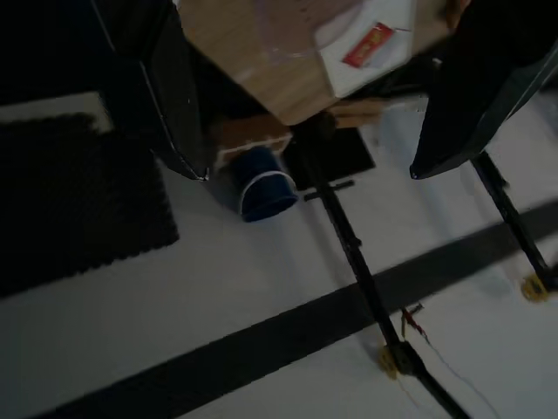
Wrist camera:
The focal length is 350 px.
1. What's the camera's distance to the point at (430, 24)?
0.465m.
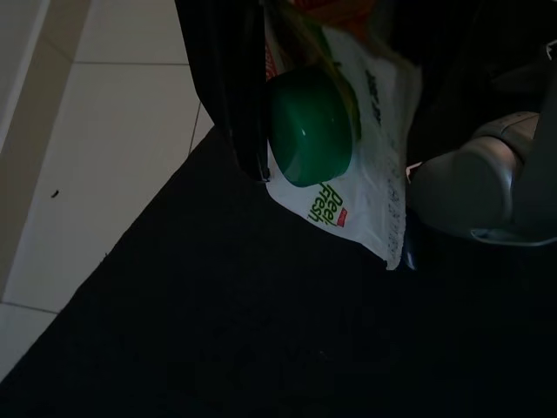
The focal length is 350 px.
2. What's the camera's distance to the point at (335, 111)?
0.075m.
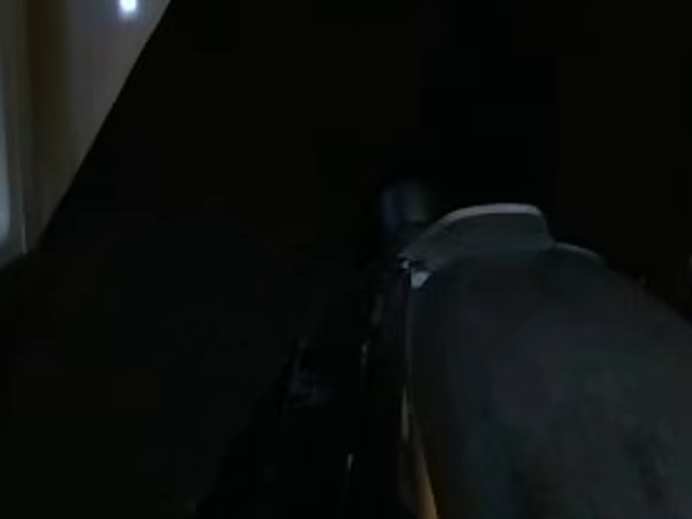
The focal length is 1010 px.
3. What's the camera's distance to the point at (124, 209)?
0.590m.
